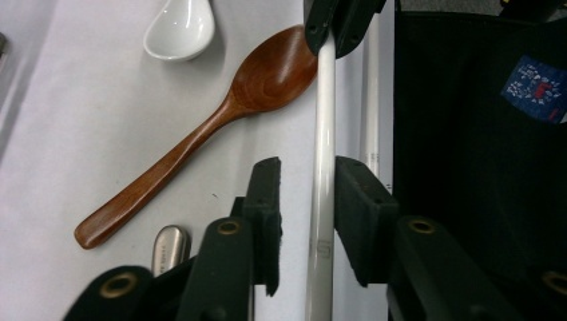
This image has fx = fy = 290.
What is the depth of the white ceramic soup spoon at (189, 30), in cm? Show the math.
Physical span ≈ 4.2 cm
Opposite edges: (147, 30), (214, 30)
Apparent span = 214 - 147 = 67 px
Distance from the camera = focal length * physical span / apparent span = 290 * 4.2 / 67 = 18.2 cm
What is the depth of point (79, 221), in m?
0.17
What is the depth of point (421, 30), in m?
0.29
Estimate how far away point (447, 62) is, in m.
0.24
